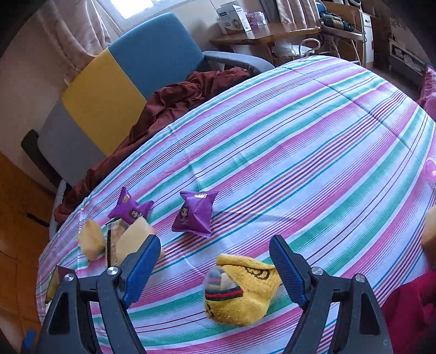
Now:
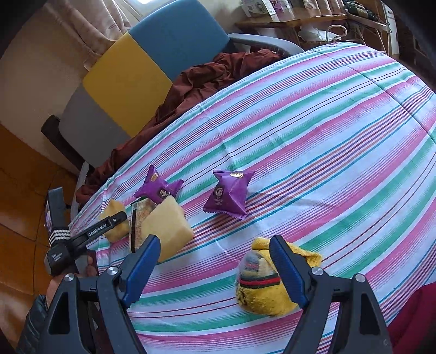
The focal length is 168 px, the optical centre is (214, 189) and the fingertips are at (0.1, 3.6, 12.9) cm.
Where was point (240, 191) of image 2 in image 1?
[204, 211]
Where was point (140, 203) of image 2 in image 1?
[114, 223]
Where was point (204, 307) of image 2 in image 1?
[179, 320]
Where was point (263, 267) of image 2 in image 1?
[225, 281]
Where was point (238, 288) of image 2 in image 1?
[205, 301]
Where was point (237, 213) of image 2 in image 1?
[202, 232]
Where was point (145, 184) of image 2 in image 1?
[118, 205]
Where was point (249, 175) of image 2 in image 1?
[212, 196]
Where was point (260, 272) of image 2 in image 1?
[222, 285]
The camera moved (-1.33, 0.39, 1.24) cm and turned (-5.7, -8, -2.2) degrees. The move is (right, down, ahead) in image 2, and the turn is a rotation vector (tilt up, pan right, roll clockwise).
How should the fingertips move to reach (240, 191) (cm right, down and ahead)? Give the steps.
Match in image 1: (204, 211)
Lens distortion: small
With the camera's turn undone = (204, 211) rotated by (5.7, 8, 2.2) degrees = (227, 194)
Parallax in x = 227 - 240 = -13 px
Pixels from centre = 227 - 214 = 13 px
Depth = (focal length * move right - pixels from centre * move ahead) / parallax = (168 * (-1.33) - 13 * 1.24) / (-13) = (-223.44 - 16.12) / (-13) = -239.56 / (-13) = 18.4 cm
Right of the camera = (x - centre x) * depth / focal length = (240 - 214) * 18.4 / 168 = 2.8 cm
Down from the camera = (y - centre y) * depth / focal length = (191 - 189) * 18.4 / 168 = 0.2 cm
From the fingertips = (right, down, depth) - fingertips = (2.8, 0.2, 18.4) - (0.1, 3.6, 12.9) = (2.7, -3.4, 5.5) cm
Would closing now pinch that exact spot? no
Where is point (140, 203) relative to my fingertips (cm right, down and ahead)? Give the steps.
Match in image 1: (114, 223)
Lens distortion: too large to triangulate
Depth ~ 26.3 cm
Right of the camera ~ -12.5 cm
Down from the camera ~ 2.2 cm
From the fingertips = (right, down, depth) - fingertips = (-12.5, 2.2, 26.3) - (0.1, 3.6, 12.9) = (-12.6, -1.4, 13.4) cm
Would closing now pinch that exact spot? no
